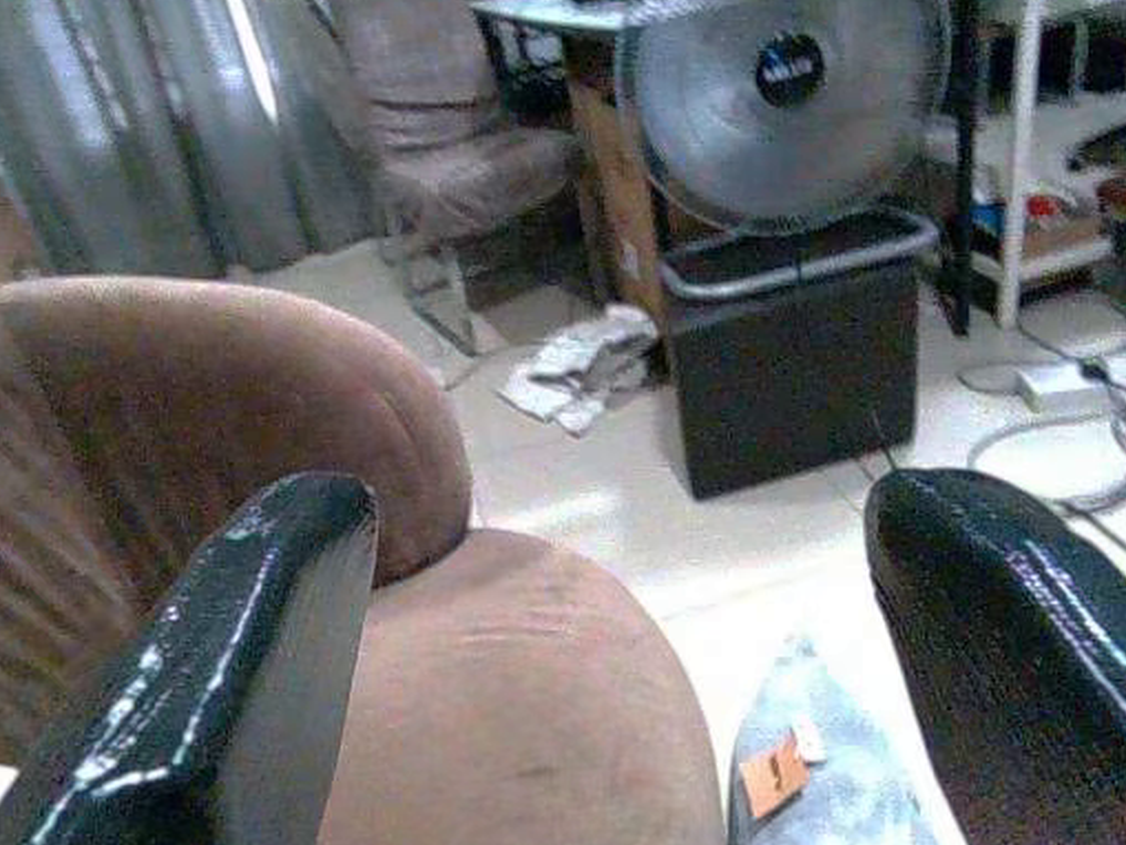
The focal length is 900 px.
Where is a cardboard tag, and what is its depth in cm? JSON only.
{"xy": [773, 775], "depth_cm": 55.4}
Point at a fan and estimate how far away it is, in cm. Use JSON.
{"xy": [788, 34], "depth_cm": 116.4}
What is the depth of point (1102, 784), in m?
0.062
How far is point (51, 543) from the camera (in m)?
0.696
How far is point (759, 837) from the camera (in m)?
0.545
